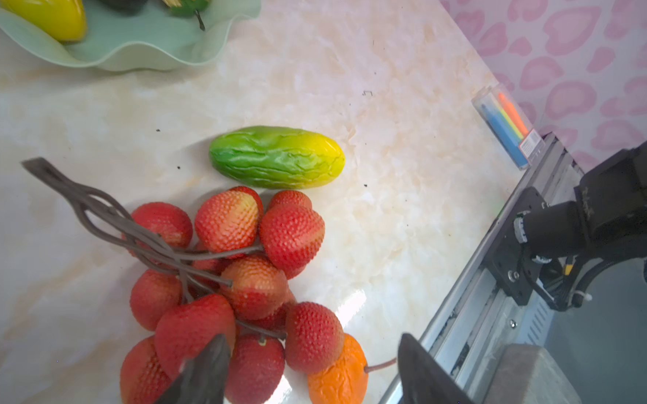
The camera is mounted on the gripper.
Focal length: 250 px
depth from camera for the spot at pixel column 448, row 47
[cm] 47.9 cm.
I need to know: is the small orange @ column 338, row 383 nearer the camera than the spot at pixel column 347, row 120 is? Yes.
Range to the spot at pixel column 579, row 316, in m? 0.361 m.
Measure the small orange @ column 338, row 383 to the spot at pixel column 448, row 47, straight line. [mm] 548 mm.
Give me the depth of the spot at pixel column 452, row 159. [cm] 36.3 cm.
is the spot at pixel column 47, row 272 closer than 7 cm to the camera No.
